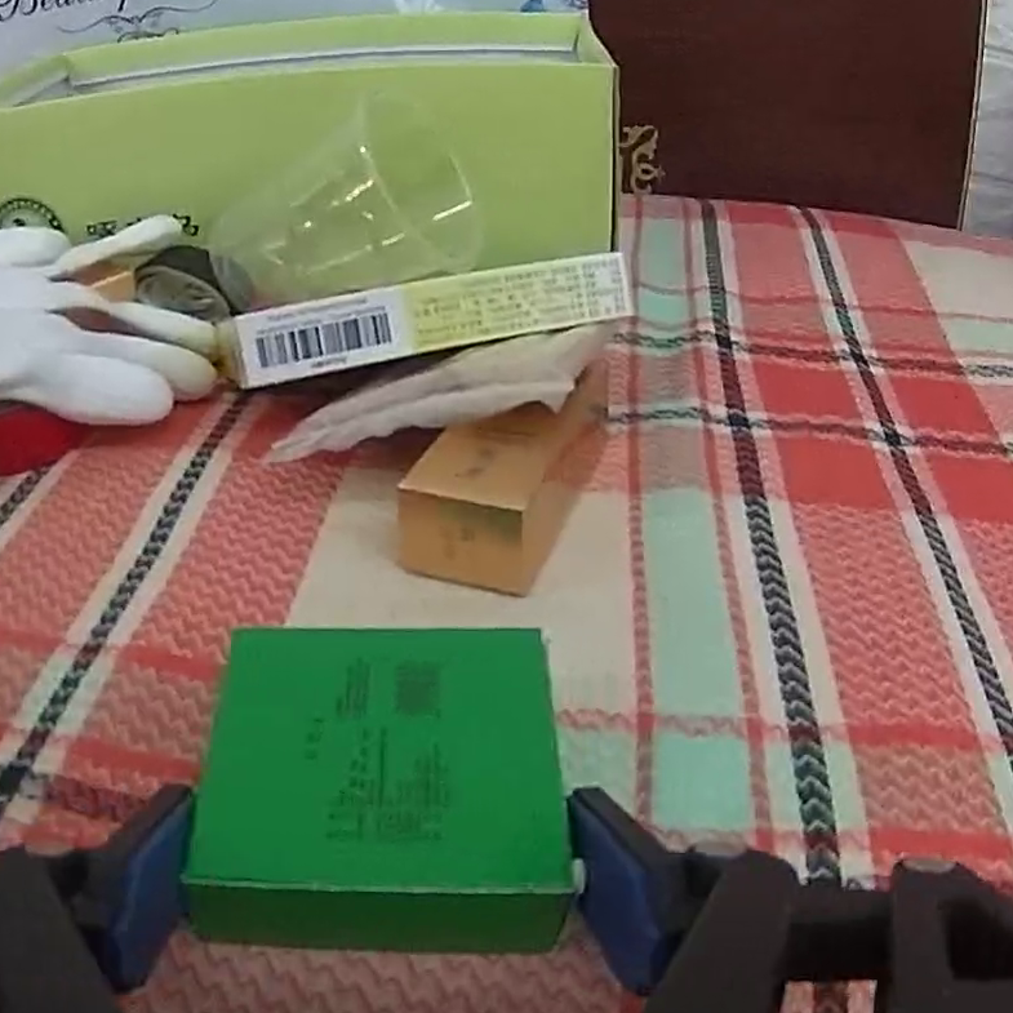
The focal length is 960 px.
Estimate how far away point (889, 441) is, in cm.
26.2
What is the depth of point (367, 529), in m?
0.242
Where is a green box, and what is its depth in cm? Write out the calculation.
Pixel: (378, 798)
Opposite edges: (199, 789), (562, 791)
Apparent size = √((562 - 199)² + (791 - 789)²) = 363 px
Actual size ≈ 5.4 cm
Depth = focal length × actual size / apparent size = 960 × 5.4 / 363 = 14.3 cm
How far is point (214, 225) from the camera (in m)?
0.345
